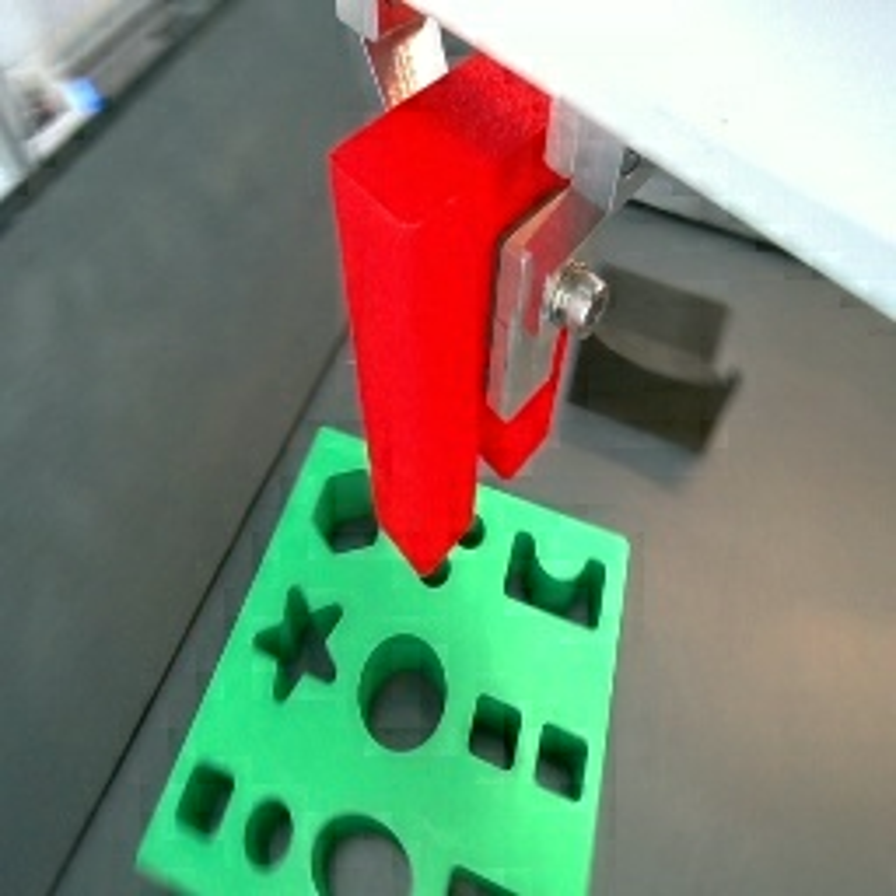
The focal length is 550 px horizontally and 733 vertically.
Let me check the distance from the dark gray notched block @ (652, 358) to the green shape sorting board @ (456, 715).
31.1 cm.
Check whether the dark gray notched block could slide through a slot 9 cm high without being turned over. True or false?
True.
